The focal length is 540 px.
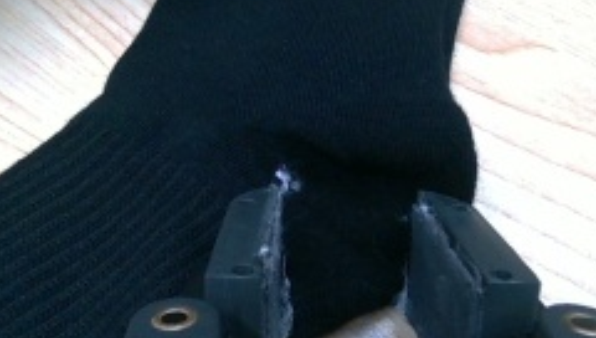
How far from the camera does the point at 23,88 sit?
0.149 m

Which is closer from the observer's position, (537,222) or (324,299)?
(324,299)

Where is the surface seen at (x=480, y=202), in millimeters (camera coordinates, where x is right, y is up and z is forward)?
(38, -7, 112)

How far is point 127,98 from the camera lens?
0.127m

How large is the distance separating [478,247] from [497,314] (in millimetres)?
11

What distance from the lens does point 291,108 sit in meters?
0.117

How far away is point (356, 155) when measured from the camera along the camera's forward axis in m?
0.108

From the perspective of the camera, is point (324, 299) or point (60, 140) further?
point (60, 140)

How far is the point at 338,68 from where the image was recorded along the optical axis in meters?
0.127

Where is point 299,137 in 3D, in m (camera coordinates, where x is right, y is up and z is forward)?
(0.000, 0.006, 0.112)

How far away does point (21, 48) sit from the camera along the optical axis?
158mm

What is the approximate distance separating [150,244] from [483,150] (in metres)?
0.075

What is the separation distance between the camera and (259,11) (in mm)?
151

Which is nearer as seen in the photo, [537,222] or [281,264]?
[281,264]

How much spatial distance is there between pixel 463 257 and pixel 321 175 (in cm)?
3.9

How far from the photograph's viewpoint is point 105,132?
119 mm

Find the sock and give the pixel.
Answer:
(311, 70)
